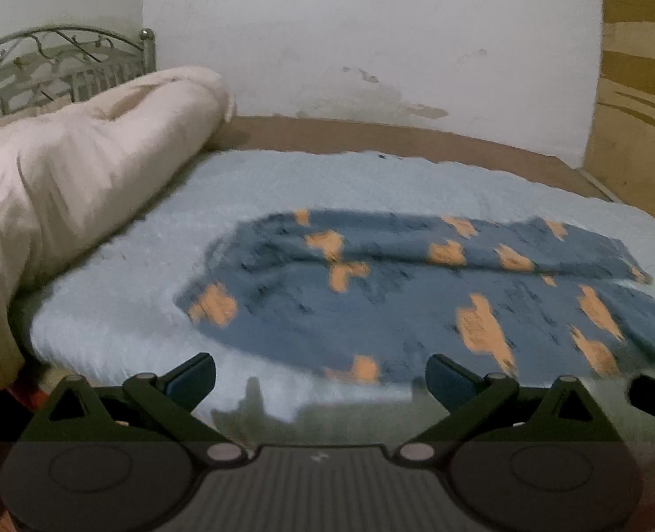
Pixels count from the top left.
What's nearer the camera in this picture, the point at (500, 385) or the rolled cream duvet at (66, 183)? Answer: the point at (500, 385)
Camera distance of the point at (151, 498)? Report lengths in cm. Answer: 3.9 centimeters
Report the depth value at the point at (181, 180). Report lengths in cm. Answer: 60.2 centimeters
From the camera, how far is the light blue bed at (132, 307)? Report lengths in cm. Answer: 28.2 centimeters
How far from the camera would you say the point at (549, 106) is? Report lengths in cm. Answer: 113.1 centimeters
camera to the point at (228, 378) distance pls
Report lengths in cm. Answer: 21.2 centimeters
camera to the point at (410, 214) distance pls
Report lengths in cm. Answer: 46.8 centimeters
